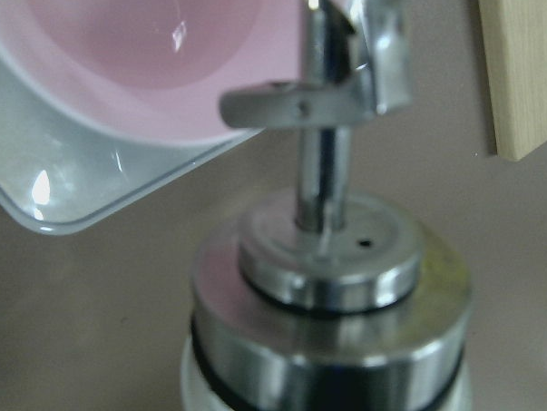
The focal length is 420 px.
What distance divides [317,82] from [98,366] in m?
0.25

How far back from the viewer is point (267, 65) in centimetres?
11.4

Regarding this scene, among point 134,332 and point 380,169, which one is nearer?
point 134,332

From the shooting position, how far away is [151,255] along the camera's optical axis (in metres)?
0.24

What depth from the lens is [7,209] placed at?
6.53 inches

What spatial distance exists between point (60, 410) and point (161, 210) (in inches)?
5.98

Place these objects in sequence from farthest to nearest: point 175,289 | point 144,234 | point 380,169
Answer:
point 380,169
point 175,289
point 144,234

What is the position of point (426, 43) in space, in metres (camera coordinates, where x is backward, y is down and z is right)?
(-0.254, -0.098, 0.092)

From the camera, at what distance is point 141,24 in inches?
5.92

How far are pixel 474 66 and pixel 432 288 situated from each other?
8.70 inches

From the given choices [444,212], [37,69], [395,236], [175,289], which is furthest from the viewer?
[444,212]

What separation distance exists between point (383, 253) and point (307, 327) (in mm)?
27

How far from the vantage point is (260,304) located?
0.10 metres

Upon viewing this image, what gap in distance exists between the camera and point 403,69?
0.08 meters

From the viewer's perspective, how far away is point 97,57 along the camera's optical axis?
5.56 inches

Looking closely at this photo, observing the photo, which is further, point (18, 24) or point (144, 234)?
point (144, 234)

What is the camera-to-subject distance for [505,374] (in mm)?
501

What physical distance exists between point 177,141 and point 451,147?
0.26 metres

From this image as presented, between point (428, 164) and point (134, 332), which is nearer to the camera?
point (134, 332)

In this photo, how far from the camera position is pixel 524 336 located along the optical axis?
0.48 metres

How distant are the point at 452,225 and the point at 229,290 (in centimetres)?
27.9

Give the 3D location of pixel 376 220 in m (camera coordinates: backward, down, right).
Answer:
(-0.120, 0.004, 0.029)

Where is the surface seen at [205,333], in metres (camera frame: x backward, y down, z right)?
(-0.106, 0.032, -0.017)
